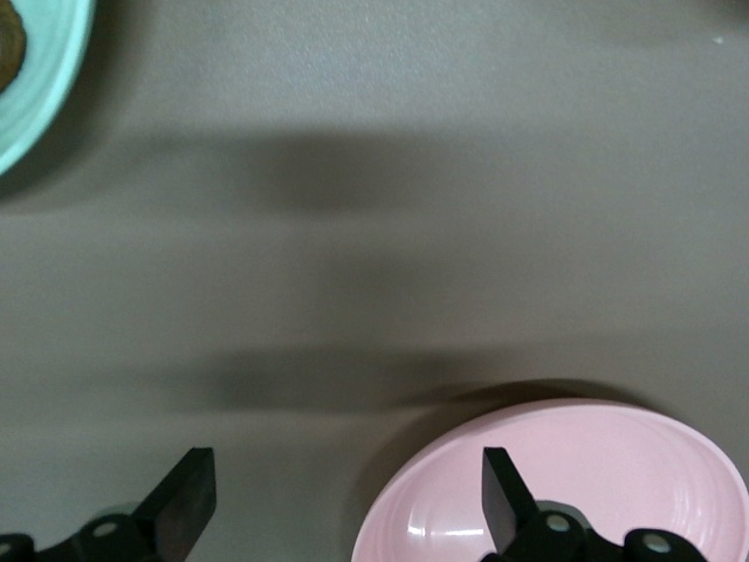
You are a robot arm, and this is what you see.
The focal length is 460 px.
Which ways, and how much each, should the gripper shift so its fingertips land on the blue plate at column 55, row 24? Give it in cm. Positive means left and down and forward.
Answer:
+9.2, -14.6, -0.9
Which ways, and how much each, should the gripper shift so its fingertips land on the pink plate at column 623, row 463? Give it in cm. Positive means left and down and forward.
Answer:
-13.5, +3.4, +6.2
